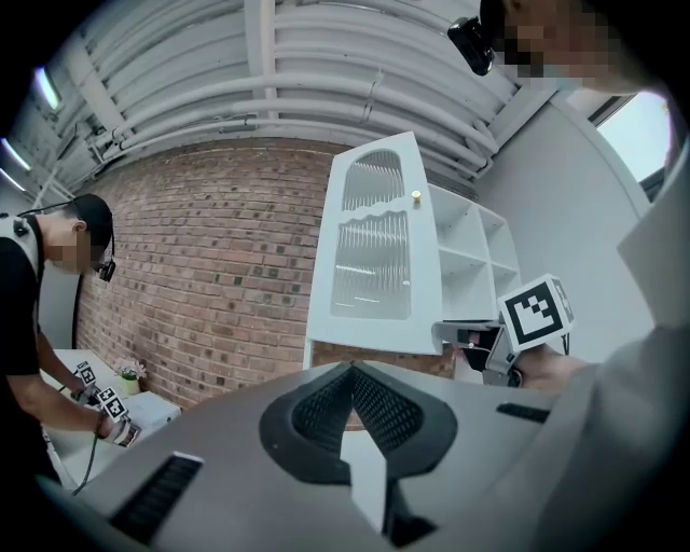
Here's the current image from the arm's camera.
the depth at point (343, 174)? A rough figure will do.
465 millimetres
i need the depth for point (218, 206)
A rough figure will do.
726 millimetres
Which one is less deep in the scene, point (233, 319) or point (353, 381)?
point (353, 381)
